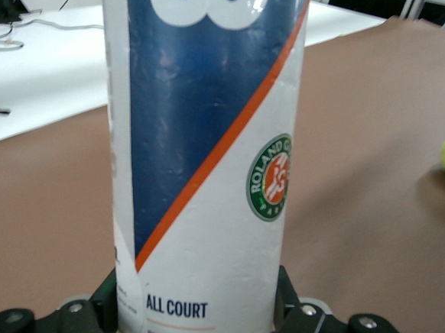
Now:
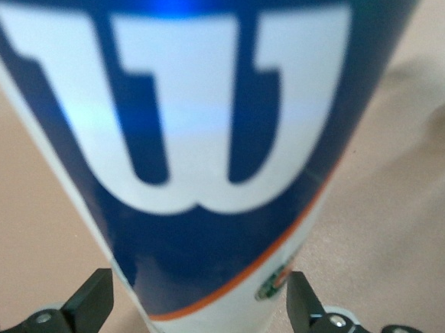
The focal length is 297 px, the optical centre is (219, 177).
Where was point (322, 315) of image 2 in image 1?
on the gripper
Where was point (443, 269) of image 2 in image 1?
out of view
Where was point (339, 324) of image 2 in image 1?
on the gripper
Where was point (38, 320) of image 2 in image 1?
on the gripper
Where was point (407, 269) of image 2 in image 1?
out of view
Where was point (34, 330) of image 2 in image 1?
on the gripper
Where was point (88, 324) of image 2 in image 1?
on the gripper
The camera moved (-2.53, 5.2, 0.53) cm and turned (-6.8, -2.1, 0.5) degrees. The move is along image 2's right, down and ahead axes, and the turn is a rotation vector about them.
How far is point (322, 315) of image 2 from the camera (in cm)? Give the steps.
Match in image 1: it moves with the camera, so can't triangulate
Estimated depth ~ 11.3 cm
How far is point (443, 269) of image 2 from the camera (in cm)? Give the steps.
Match in image 1: out of view, so can't triangulate
Estimated depth ~ 21.0 cm
